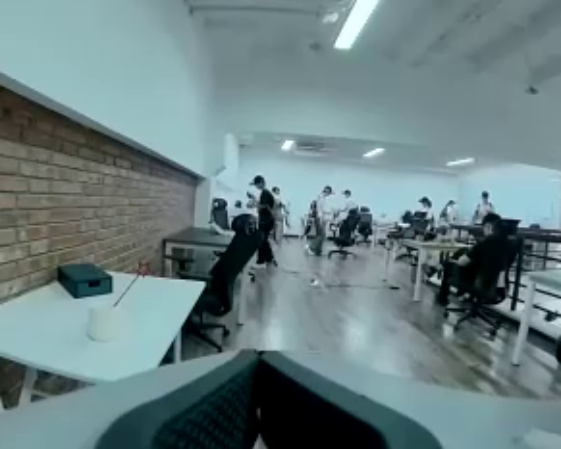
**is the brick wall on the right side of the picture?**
no, it's on the left

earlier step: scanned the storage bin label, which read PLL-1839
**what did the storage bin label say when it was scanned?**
PLL-1839

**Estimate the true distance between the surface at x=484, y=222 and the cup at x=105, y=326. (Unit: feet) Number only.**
10.7

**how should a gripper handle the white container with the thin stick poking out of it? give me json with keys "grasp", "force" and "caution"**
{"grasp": "around the sides of the container", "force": "gentle", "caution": "keep it upright and avoid bumping the stick"}

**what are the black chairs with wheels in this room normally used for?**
sitting at a desk

